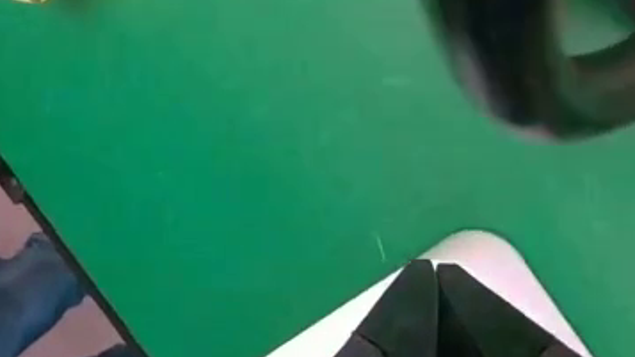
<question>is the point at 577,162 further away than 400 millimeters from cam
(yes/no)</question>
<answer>no</answer>
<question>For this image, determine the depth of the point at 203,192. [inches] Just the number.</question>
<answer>13.1</answer>
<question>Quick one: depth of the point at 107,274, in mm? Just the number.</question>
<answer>379</answer>
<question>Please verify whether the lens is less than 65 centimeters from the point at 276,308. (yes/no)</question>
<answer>yes</answer>
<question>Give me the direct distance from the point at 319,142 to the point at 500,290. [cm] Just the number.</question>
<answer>11.4</answer>
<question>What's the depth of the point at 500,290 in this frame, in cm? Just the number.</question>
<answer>25.4</answer>
